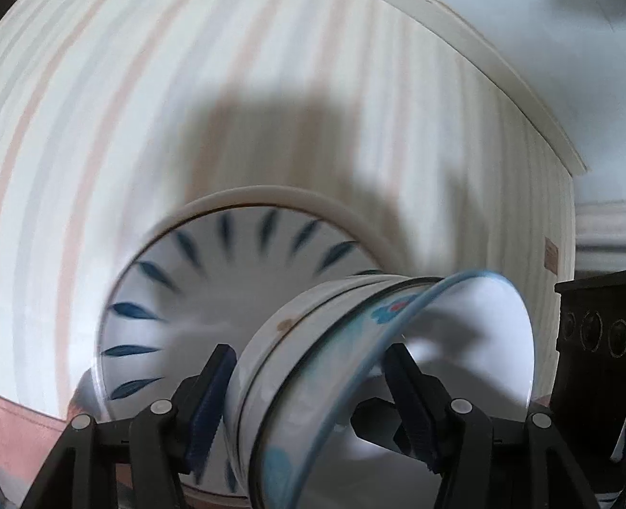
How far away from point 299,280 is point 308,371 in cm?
10.2

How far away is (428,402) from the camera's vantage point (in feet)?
0.241

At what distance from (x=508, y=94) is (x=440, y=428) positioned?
470mm

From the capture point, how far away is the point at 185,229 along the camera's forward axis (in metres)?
0.129

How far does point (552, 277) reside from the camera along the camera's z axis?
1.205ft

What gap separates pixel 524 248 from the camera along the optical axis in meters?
0.318

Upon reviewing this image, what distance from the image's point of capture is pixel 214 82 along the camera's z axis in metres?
0.173

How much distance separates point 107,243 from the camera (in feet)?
0.485

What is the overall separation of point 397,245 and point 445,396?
16.4 centimetres

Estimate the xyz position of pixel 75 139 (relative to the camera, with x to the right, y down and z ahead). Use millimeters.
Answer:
(-157, -80, 137)

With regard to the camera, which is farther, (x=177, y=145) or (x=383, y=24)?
(x=383, y=24)

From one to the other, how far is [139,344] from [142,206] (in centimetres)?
8.4

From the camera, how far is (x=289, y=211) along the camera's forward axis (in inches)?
5.96

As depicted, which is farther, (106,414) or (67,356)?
(67,356)

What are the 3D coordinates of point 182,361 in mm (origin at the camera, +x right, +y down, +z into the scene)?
(-73, 59, 146)

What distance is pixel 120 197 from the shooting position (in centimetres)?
15.2

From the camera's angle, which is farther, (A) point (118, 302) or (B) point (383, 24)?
(B) point (383, 24)
